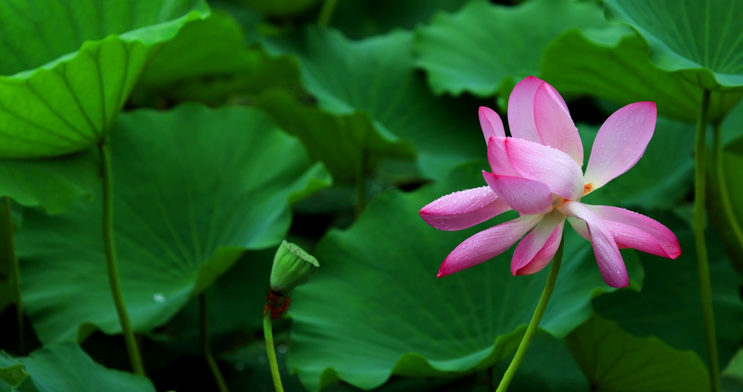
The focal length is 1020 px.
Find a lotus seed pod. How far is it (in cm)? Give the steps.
Position in the image: (291, 267)
Opposite edges: (275, 291), (303, 249)
Span in the image = sqrt((303 - 275)^2 + (291 - 249)^2) = 50 px
Real span ≈ 4.2 cm
Distance = focal length * real span / span in the image = 1020 * 4.2 / 50 = 85.7 cm
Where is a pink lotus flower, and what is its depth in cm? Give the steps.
Position in the image: (552, 188)
Opposite edges: (420, 212), (639, 159)
Span in the image = sqrt((639 - 420)^2 + (212 - 159)^2) = 225 px
Real span ≈ 16.9 cm
Distance = focal length * real span / span in the image = 1020 * 16.9 / 225 = 76.6 cm
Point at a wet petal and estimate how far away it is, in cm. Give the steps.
Position in the image: (487, 244)
Opposite edges: (436, 275), (539, 215)
Span in the image = sqrt((539 - 436)^2 + (275 - 215)^2) = 119 px
Real span ≈ 8.9 cm
Distance = focal length * real span / span in the image = 1020 * 8.9 / 119 = 76.3 cm
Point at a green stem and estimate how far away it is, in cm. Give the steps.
Position in the image: (114, 262)
Opposite edges: (100, 142), (136, 373)
Span in the image = sqrt((136 - 100)^2 + (373 - 142)^2) = 234 px
Real span ≈ 28.4 cm
Distance = focal length * real span / span in the image = 1020 * 28.4 / 234 = 123.8 cm
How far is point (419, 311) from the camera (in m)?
1.231
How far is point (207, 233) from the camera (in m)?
1.433
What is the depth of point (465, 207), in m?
0.761
